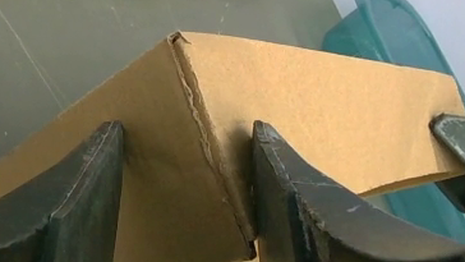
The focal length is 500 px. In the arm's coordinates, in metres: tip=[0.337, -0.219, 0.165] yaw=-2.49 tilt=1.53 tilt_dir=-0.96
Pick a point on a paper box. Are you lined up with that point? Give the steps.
Paper box: pixel (188, 102)
Where the gripper would land if it went straight down: (184, 135)
Gap right in the picture ≈ -0.012 m
Gap up in the picture ≈ -0.001 m
Picture right, in the arm's axes = (cos(yaw), sin(yaw)) = (cos(-2.49), sin(-2.49)) = (-0.795, -0.606)
Picture up, in the arm's axes = (-sin(yaw), cos(yaw)) = (0.606, -0.795)
Move = gap right · picture right + gap up · picture up = -0.012 · (-0.795, -0.606) + (-0.001) · (0.606, -0.795) = (0.009, 0.008) m
Goal = tip + move = (0.337, -0.219) + (0.009, 0.008) = (0.346, -0.211) m
Length of the move = √(0.009² + 0.008²) = 0.012 m
Lined up (within 0.02 m)? 0.012 < 0.02, so yes
